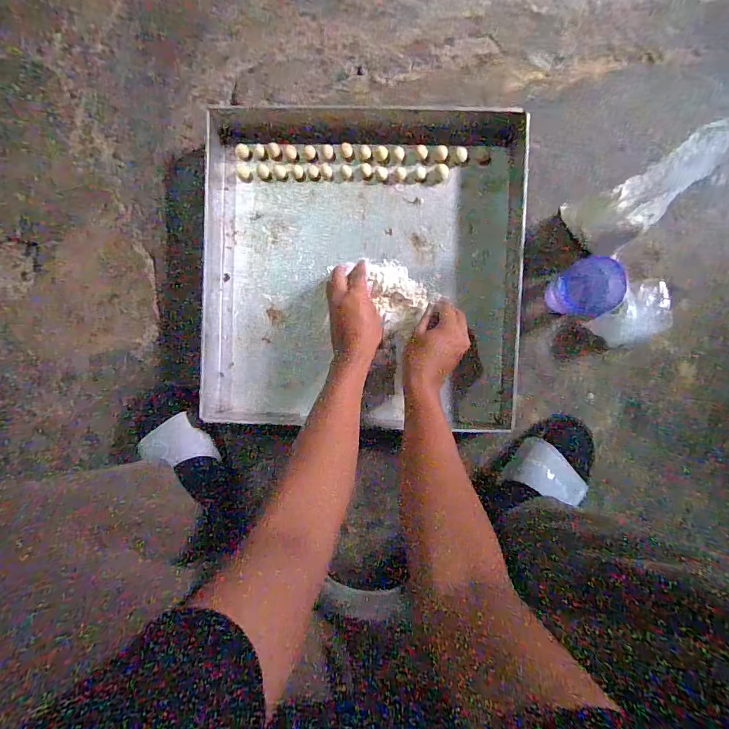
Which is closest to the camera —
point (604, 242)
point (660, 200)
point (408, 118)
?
point (660, 200)

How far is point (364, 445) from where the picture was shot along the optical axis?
0.511 m

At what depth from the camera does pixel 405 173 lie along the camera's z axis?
2.096 ft

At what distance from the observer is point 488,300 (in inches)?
25.00

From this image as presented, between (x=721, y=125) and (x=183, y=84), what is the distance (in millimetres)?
708

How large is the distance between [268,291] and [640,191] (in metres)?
0.514

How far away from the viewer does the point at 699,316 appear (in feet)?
2.136

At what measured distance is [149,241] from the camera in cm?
68.1

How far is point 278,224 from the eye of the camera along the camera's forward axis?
662mm

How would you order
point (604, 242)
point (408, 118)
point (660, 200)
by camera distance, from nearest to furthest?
point (660, 200) < point (604, 242) < point (408, 118)

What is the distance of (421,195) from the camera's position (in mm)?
642

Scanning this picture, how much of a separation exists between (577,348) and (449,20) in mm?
529

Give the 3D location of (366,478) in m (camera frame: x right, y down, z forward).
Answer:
(0.002, 0.132, 0.488)

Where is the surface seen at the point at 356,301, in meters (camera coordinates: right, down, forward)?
(-0.012, -0.085, 0.576)

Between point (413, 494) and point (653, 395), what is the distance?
1.327ft

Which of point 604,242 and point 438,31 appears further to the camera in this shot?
point 438,31

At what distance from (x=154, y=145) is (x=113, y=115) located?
0.270ft

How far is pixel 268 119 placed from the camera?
63.5 cm

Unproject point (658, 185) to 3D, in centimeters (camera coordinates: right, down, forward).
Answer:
(33.2, -20.2, 47.6)

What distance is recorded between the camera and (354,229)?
0.661 metres

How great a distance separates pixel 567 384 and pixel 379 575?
1.334ft

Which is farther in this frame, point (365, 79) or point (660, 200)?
point (365, 79)

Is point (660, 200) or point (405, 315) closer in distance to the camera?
point (660, 200)
